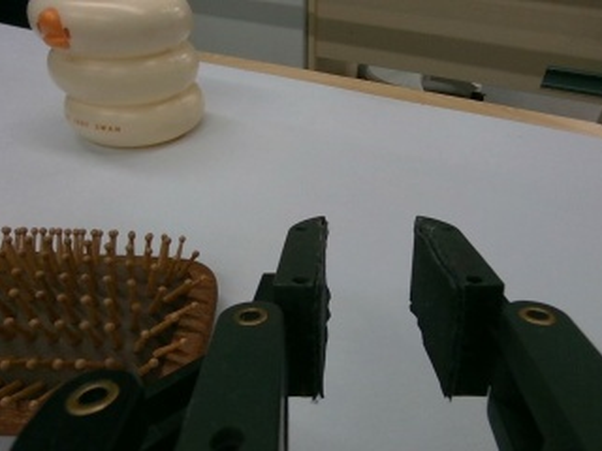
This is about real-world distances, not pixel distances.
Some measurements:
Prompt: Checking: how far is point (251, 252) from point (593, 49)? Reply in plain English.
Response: Measured point to point, point (251, 252) and point (593, 49) are 53.3 inches apart.

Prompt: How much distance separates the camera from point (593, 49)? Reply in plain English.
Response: From the look of it, point (593, 49) is 43.7 inches from the camera.

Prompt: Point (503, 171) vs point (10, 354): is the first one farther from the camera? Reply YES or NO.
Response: YES

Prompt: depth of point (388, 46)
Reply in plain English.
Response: The range from the camera to point (388, 46) is 53.7 inches.

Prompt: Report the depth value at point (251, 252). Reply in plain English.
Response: Point (251, 252) sits 8.9 inches from the camera.

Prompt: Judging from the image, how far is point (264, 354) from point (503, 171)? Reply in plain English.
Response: distance from point (264, 354) to point (503, 171) is roughly 11.4 inches

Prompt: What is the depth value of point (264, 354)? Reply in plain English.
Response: The depth at point (264, 354) is 2.4 inches.

